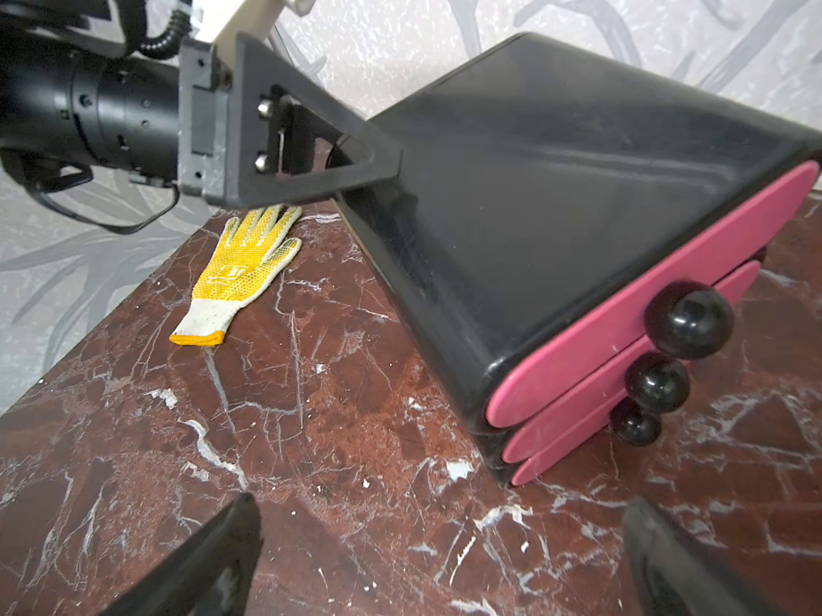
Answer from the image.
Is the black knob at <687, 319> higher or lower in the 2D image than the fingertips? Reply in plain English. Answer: In the 2D image, the black knob at <687, 319> appears higher than the fingertips.
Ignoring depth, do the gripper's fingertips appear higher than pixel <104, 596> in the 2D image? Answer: Yes.
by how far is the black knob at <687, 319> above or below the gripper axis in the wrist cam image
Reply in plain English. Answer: Around 0.8 inches up, I think.
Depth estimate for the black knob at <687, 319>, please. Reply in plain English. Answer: Roughly 5.6 inches.
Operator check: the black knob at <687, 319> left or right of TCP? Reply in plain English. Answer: From what I can see, right.
